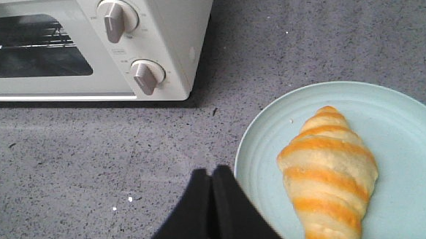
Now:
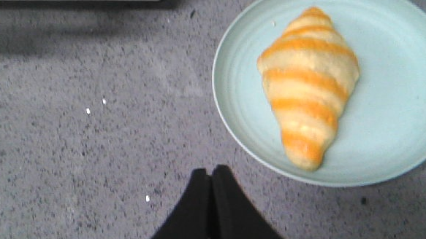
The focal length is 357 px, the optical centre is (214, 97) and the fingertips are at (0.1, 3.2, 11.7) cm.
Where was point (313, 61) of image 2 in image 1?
[331, 161]
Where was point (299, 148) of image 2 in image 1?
out of view
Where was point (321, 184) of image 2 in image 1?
out of view
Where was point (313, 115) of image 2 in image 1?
[335, 217]
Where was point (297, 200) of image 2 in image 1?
out of view
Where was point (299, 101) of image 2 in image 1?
[320, 202]
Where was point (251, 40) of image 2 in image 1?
[271, 137]
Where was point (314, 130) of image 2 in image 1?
[338, 233]
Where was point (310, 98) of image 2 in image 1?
[332, 199]
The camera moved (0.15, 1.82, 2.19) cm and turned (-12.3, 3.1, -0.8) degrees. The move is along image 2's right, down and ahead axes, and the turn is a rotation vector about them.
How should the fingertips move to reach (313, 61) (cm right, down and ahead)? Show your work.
Same point in image 1: (331, 161)
Lens distortion: small
With the camera's turn undone = (331, 161) rotated by (12.3, -3.1, 0.8) degrees = (308, 85)
Disparity in y = 85 - 61 = 24 px
Pixels from centre = 85 - 97 = -12 px
Depth = (focal length * move down - pixels from centre * move ahead) / disparity = (357 * 1.82 - (-12) * 2.19) / 24 = (649.74 - (-26.28)) / 24 = 676.02 / 24 = 28.2 cm
Right of the camera = (x - centre x) * depth / focal length = (313 - 214) * 28.2 / 357 = 7.8 cm
Down from the camera = (y - centre y) * depth / focal length = (61 - 97) * 28.2 / 357 = -2.8 cm
From the fingertips = (right, down, depth) - fingertips = (7.8, -2.8, 28.2) - (0.1, 3.2, 11.7) = (7.7, -6.0, 16.5) cm
Would closing now pinch that exact spot? no
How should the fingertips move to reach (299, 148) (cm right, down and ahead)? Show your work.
Same point in image 1: out of view, so can't triangulate
Depth ≈ 27.8 cm
Right of the camera = (x - centre x) * depth / focal length = (299 - 214) * 27.8 / 357 = 6.6 cm
Down from the camera = (y - centre y) * depth / focal length = (148 - 97) * 27.8 / 357 = 4.0 cm
From the fingertips = (right, down, depth) - fingertips = (6.6, 4.0, 27.8) - (0.1, 3.2, 11.7) = (6.5, 0.8, 16.1) cm
Would closing now pinch that exact spot? no
